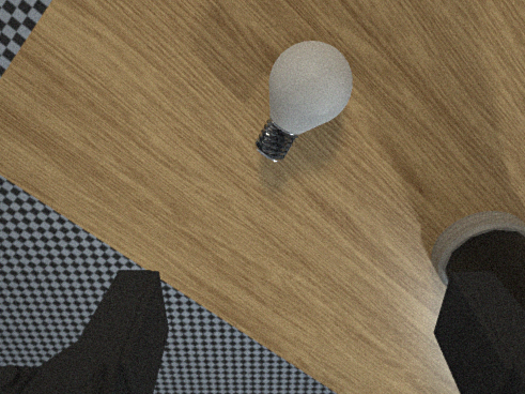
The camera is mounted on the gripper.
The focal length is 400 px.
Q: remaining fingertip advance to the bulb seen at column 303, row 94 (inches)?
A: 6.3
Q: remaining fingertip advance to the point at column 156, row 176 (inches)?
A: 8.5
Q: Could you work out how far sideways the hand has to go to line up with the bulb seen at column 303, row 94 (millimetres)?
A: 13 right
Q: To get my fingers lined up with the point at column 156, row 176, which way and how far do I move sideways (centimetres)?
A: 10.3 left
